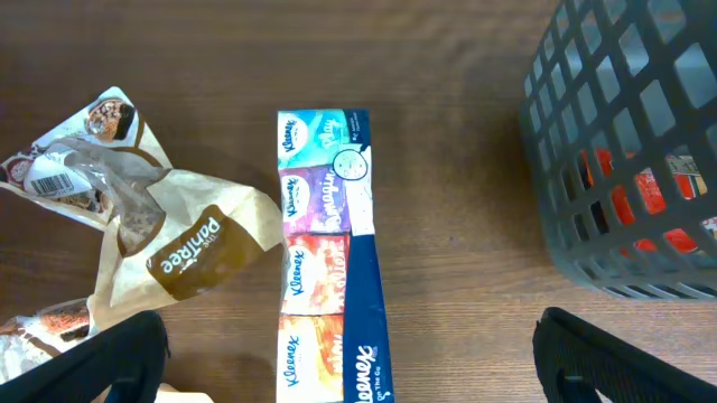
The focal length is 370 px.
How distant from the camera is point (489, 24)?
40.9cm

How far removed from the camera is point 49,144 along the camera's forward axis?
0.283 meters

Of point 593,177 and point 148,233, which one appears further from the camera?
point 148,233

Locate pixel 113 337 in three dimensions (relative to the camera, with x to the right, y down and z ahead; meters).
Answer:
(-0.051, 0.028, 0.075)

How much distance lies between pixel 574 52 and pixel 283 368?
272 mm

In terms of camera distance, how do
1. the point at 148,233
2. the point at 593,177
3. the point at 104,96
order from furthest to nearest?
the point at 104,96 > the point at 148,233 > the point at 593,177

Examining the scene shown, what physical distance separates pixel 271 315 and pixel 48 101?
0.318 metres

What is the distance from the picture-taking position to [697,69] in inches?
5.68

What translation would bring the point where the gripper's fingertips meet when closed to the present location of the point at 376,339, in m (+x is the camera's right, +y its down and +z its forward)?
(0.012, 0.054, 0.137)

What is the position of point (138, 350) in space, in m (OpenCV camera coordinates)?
(-0.050, 0.034, 0.082)

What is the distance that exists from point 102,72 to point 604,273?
1.607 feet

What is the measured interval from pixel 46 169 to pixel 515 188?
0.385 m

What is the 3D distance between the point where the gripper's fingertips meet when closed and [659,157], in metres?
0.168

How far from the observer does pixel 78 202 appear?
28.1cm

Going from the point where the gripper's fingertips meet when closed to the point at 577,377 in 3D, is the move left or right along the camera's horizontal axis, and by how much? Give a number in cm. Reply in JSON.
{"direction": "right", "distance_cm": 5.0}

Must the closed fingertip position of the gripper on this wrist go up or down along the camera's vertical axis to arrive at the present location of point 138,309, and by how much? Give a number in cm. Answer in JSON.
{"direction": "down", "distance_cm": 3.8}

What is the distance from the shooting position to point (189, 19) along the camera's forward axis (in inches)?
15.96

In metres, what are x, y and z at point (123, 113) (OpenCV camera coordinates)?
(-0.204, -0.077, 0.312)

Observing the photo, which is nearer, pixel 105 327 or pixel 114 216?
pixel 105 327

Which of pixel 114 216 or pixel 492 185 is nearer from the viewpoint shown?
pixel 114 216

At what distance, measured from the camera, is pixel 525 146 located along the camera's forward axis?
1.112ft

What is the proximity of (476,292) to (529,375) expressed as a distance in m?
0.072

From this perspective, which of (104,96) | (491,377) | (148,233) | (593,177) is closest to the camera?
(593,177)

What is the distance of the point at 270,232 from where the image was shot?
291 mm

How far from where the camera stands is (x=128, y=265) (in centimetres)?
25.2

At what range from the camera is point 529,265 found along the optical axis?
311 millimetres

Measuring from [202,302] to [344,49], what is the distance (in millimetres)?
288
